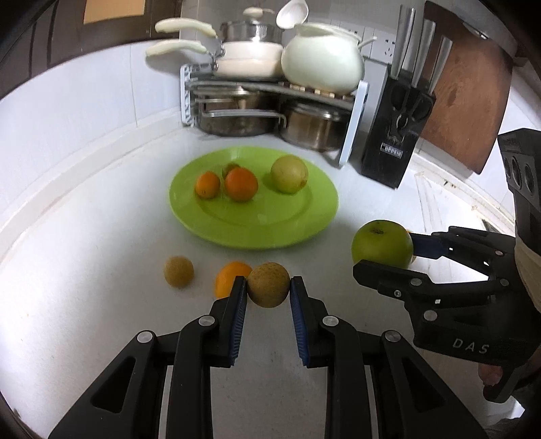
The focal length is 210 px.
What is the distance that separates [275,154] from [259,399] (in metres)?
0.338

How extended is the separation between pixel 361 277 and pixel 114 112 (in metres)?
0.493

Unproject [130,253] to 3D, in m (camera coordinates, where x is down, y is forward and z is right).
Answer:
(0.027, 0.192, -0.152)

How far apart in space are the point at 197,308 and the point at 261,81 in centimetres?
39.0

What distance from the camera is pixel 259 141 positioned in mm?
418

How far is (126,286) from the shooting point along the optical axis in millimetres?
164

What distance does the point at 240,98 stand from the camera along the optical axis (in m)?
0.351

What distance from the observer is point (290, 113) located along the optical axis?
0.375m

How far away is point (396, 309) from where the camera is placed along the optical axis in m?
0.172

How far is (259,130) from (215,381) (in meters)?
0.454

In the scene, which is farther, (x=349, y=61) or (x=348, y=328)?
(x=349, y=61)

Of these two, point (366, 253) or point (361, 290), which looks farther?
point (361, 290)

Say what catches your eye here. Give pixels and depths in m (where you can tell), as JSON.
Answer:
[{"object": "green plate", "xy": [298, 226], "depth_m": 0.224}, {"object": "yellow-green round fruit", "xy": [289, 174], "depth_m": 0.253}, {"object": "small brown round fruit", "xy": [268, 284], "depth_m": 0.111}, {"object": "black knife block", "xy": [395, 134], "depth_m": 0.285}, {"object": "pot rack", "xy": [270, 101], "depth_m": 0.389}, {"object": "wooden board", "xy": [463, 88]}]

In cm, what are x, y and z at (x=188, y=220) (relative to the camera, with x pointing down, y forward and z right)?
(-0.8, 20.8, -8.4)

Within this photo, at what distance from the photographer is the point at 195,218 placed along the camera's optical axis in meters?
0.214

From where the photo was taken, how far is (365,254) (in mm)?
132

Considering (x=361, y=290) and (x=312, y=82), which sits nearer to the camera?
(x=361, y=290)

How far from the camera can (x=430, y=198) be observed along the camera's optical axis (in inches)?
13.78
